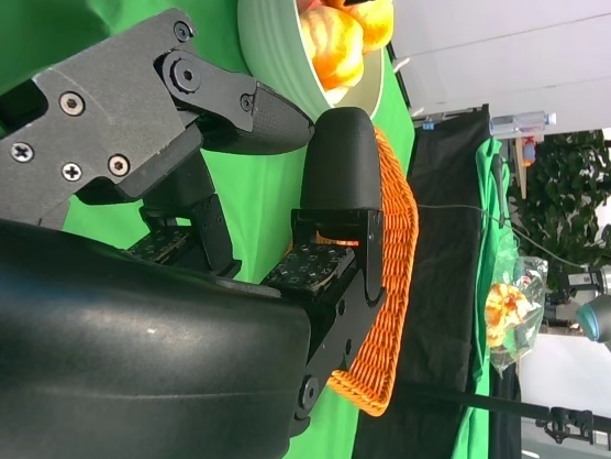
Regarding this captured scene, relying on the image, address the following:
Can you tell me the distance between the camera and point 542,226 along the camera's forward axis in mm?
3898

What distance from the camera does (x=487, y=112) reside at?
1179 mm

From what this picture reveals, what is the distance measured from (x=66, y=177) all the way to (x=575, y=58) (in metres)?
2.607

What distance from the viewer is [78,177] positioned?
95mm

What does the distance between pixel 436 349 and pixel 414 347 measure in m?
0.046

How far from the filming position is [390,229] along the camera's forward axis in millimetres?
580

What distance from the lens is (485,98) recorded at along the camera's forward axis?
2.467 m

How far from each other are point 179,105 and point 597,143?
191.77 inches

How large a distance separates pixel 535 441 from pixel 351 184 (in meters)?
1.493

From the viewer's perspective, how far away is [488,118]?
1174 mm

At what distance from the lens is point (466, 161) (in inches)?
44.51

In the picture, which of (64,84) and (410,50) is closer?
(64,84)

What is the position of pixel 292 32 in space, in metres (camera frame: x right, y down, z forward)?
(-0.009, -0.150, 0.319)

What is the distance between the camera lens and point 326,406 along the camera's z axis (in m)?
0.509

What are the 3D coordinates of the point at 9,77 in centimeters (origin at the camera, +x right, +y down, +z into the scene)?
(-16.5, -8.4, 23.7)

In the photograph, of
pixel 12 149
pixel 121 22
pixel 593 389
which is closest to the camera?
pixel 12 149

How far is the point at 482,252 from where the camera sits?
1.011m

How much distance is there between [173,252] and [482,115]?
3.962 feet

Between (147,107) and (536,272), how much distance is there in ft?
3.358

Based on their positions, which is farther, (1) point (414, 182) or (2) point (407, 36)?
(2) point (407, 36)

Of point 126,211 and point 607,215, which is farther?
point 607,215

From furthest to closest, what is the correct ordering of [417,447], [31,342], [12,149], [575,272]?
1. [575,272]
2. [417,447]
3. [12,149]
4. [31,342]

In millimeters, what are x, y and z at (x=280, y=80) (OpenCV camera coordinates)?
(-20, -123, 351)
